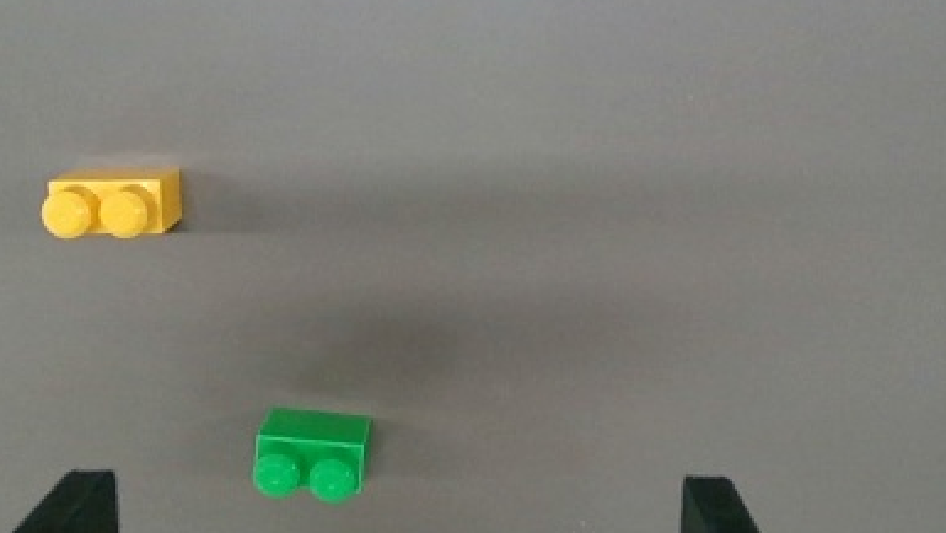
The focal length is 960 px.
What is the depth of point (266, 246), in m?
0.567
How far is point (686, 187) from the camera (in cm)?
56.3
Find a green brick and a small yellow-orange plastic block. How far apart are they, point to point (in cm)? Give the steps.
Green brick: at (318, 450), depth ≈ 54.6 cm
Small yellow-orange plastic block: at (126, 205), depth ≈ 51.3 cm
Difference in the image plane ≈ 17.4 cm
Depth difference = 54.6 - 51.3 = 3.3 cm
Distance = √(difference in the image plane² + depth difference²) = √(17.4² + 3.3²) = 17.7 cm
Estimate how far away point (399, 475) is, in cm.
59.1
